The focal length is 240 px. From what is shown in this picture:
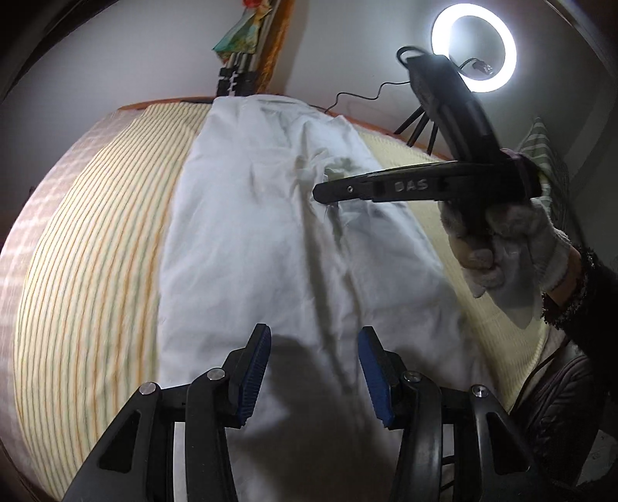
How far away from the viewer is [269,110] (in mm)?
342

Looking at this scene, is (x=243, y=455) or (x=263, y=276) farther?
(x=263, y=276)

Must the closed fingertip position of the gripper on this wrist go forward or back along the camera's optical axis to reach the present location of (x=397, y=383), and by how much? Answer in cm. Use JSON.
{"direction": "back", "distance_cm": 6.0}

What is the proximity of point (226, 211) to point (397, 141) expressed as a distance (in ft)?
1.55

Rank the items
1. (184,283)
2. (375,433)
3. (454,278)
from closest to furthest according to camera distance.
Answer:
(375,433)
(184,283)
(454,278)

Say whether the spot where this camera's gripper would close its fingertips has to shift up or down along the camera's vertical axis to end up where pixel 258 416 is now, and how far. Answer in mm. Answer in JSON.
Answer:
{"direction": "down", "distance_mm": 42}

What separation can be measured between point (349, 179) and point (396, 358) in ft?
0.43

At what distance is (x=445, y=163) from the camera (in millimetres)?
108

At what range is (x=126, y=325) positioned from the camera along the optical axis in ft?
0.38

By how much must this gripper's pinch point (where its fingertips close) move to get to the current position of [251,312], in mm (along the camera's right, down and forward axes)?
(-35, -8, 5)

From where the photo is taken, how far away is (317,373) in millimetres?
125

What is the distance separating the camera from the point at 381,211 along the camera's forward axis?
0.738 feet

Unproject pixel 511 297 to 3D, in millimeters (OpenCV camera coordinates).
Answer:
(172, 26, 149)

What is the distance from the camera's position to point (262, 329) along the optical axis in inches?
4.36

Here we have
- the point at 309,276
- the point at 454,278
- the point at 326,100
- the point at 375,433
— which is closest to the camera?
the point at 375,433

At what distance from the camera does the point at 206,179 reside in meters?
0.20

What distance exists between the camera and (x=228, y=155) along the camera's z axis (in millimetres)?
226

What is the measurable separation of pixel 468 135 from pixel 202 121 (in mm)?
354

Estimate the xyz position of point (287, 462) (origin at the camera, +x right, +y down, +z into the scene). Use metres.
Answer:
(-0.012, 0.101, 0.092)

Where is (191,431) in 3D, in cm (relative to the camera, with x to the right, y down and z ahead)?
(-3.2, 4.4, 4.6)

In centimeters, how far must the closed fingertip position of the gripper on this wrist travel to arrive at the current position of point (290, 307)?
2.1

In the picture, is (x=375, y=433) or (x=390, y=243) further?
(x=390, y=243)

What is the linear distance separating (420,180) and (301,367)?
0.12 meters

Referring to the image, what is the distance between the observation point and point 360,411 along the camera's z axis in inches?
4.61

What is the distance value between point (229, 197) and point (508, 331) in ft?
1.15

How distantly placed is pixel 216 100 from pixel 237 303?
13.52 inches

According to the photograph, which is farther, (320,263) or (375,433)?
(320,263)
